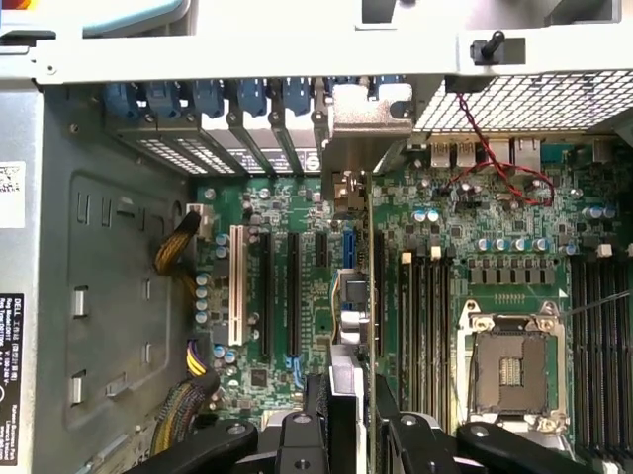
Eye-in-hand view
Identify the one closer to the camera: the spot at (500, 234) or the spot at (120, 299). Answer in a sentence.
Comparing how far the spot at (500, 234) and the spot at (120, 299) are from the camera, the nearer is the spot at (120, 299).
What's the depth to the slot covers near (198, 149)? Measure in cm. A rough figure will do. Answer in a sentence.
The slot covers near (198, 149) sits 22 centimeters from the camera.
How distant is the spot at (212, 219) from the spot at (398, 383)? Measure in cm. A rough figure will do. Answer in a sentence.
Measured point to point, the spot at (398, 383) and the spot at (212, 219) are 18 centimeters apart.
